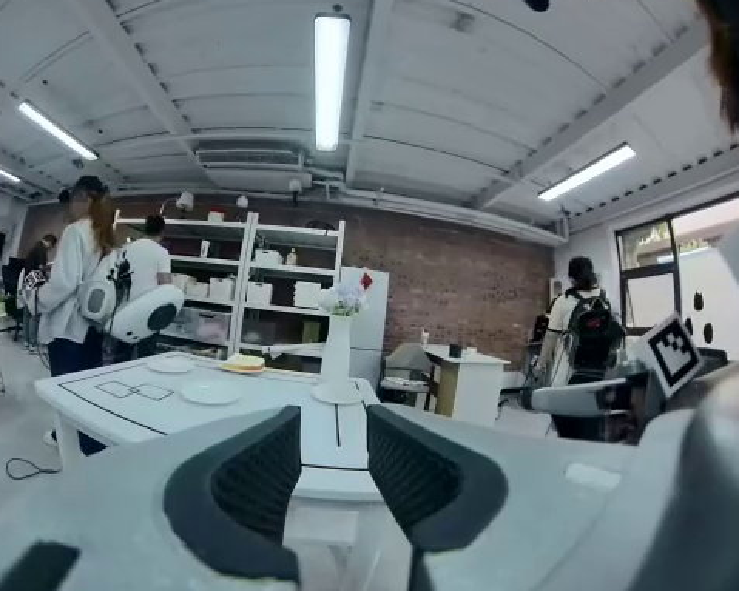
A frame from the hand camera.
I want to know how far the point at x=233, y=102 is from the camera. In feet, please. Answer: 5.1 feet
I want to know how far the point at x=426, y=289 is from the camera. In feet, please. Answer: 10.6 feet
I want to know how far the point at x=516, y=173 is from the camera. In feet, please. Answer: 7.9 feet
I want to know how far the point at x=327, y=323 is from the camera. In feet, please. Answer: 8.6 feet
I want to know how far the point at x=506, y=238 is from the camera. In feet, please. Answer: 11.9 feet
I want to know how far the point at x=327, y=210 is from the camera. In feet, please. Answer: 9.9 feet
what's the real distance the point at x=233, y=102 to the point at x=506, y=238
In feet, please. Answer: 13.7 feet
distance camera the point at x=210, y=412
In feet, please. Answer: 1.3 feet
